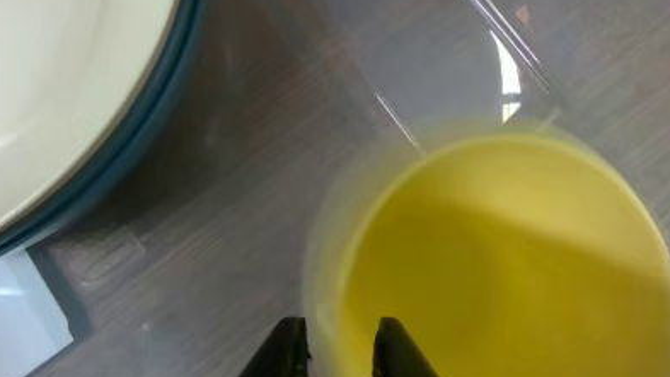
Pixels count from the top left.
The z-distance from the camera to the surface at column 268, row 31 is 8.7 in.
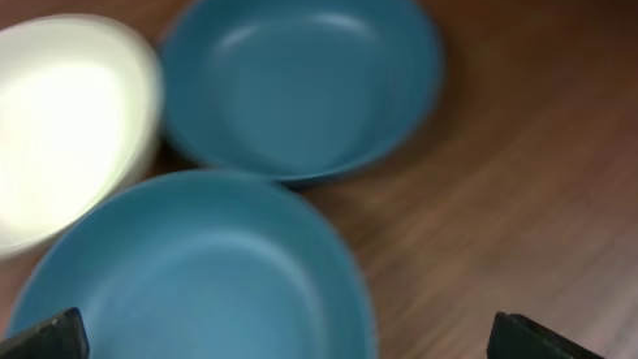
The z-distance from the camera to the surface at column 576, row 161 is 11.9 in.
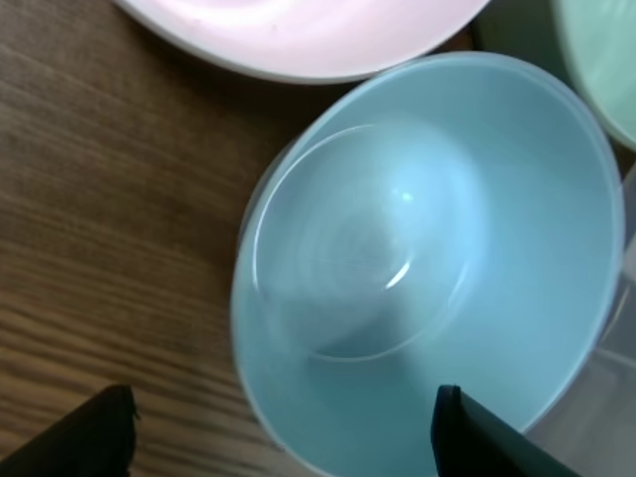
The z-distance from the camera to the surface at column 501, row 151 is 6.0 in.
